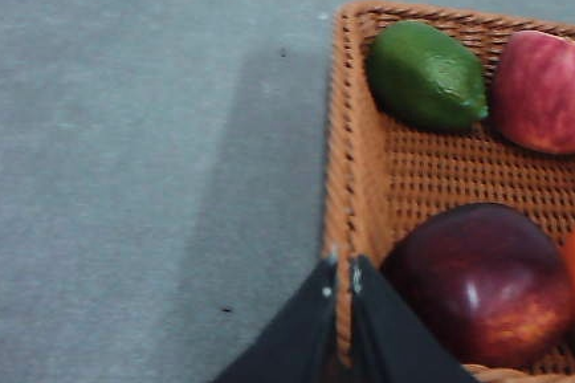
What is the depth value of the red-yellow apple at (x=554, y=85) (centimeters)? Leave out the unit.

33.2

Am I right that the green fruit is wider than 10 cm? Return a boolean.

False

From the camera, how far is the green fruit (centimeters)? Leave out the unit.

34.9

